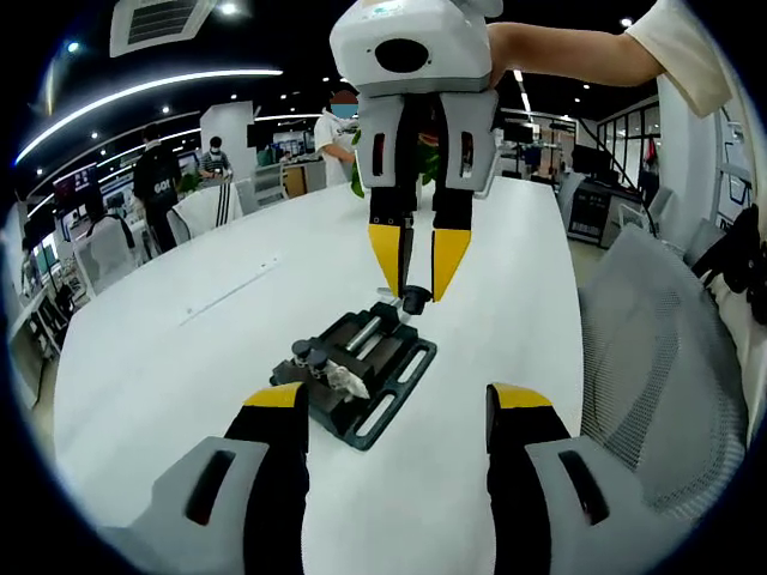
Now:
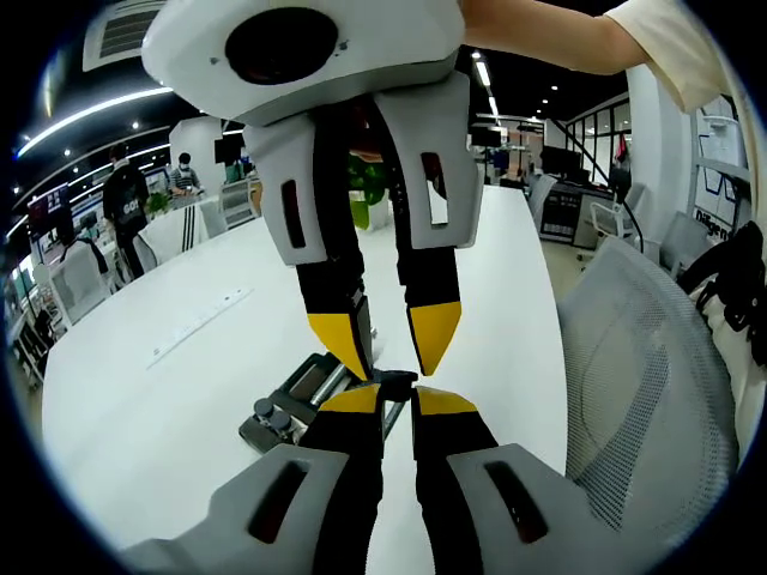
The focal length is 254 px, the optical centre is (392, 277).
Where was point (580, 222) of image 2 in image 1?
[608, 223]
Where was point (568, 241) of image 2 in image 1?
[595, 242]
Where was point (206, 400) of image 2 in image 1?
[238, 351]
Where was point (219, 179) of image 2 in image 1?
[251, 163]
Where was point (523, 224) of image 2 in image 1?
[549, 213]
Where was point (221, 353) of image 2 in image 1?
[256, 311]
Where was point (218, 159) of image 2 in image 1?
[250, 144]
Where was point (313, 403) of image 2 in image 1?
[348, 349]
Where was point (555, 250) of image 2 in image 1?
[582, 249]
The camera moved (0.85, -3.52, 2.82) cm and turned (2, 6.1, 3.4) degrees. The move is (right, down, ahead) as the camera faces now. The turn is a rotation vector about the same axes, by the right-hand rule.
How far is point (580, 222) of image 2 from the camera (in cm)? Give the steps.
Same point in image 1: (608, 223)
Lens distortion: too large to triangulate
Depth ≈ 219.4 cm
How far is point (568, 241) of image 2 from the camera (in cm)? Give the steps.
Same point in image 1: (595, 242)
Lens distortion: too large to triangulate
Depth ≈ 238.5 cm
